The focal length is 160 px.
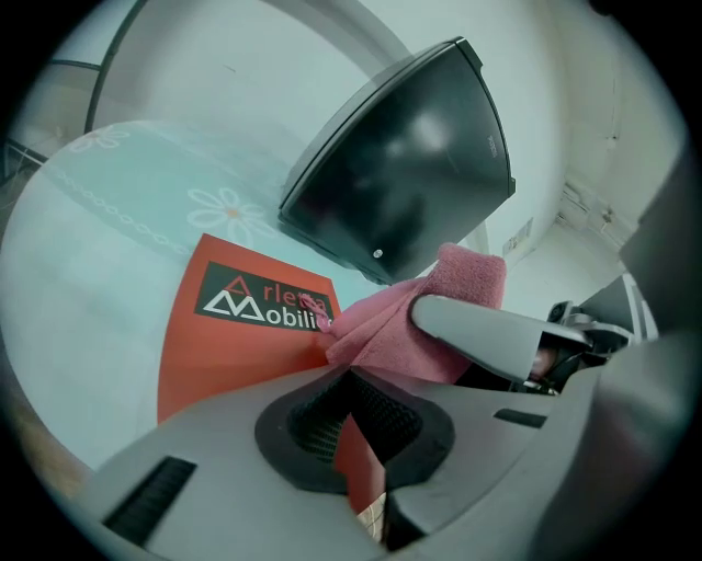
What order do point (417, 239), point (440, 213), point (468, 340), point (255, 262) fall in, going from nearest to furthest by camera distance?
point (468, 340), point (255, 262), point (440, 213), point (417, 239)

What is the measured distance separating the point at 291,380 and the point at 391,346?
66 mm

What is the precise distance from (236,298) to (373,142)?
0.264 meters

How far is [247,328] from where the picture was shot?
111 mm

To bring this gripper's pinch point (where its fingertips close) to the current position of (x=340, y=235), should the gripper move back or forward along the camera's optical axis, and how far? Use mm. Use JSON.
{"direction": "forward", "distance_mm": 197}

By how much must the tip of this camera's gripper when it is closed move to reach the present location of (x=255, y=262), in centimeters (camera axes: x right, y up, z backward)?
(-10.3, 7.1, -4.2)

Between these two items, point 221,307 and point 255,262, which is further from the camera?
point 255,262

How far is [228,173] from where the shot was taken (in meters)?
0.269

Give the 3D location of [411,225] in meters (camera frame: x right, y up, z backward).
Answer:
(0.129, 0.115, -0.323)

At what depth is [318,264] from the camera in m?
0.305

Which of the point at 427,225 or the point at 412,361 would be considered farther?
the point at 427,225

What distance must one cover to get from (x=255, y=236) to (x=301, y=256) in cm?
8.4

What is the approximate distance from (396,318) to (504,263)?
0.075 metres

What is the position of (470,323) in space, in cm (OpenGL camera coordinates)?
(5.8, -2.1, -6.8)

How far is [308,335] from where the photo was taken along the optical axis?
0.483 ft

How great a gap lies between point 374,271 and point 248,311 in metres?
0.319

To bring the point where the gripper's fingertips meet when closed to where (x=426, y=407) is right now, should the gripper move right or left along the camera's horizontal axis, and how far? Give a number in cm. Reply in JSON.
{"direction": "right", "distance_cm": 2.3}

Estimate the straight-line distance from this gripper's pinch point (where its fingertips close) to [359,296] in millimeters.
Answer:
227

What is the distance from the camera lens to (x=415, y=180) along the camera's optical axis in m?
0.253

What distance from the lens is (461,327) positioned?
0.072 meters

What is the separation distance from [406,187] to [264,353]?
0.312 metres

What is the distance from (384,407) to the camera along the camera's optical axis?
0.227ft

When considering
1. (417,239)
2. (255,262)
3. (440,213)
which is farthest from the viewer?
(417,239)

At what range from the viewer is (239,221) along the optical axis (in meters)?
0.219

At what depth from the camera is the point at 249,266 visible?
144 millimetres

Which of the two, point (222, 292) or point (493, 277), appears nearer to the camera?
point (493, 277)

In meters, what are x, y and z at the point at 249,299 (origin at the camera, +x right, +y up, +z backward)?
(-0.083, -0.016, -0.124)
